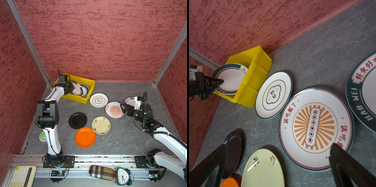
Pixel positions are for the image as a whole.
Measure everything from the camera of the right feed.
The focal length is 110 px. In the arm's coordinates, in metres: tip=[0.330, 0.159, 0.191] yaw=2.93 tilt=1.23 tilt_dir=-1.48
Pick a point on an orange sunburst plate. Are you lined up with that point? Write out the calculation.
Orange sunburst plate: pixel (315, 128)
Spot straight below the gripper: (334, 164)
Error right in the image: about -0.019 m
Error up in the image: about 0.070 m
Image right, in the arm's axes = (cos(yaw), sin(yaw)) = (cos(2.93), sin(2.93)) = (-0.978, 0.210)
Image up, in the arm's axes = (-sin(yaw), cos(yaw)) = (-0.210, -0.978)
Move = error right * image right + error up * image up = -0.019 * (-0.978, 0.210) + 0.070 * (-0.210, -0.978) = (0.004, -0.072) m
Goal = tip + move = (0.330, 0.159) + (0.004, -0.072) = (0.334, 0.087) m
Distance to move = sqrt(0.004^2 + (-0.072)^2) = 0.072 m
Lined up (within 0.02 m)? 0.072 >= 0.02, so no
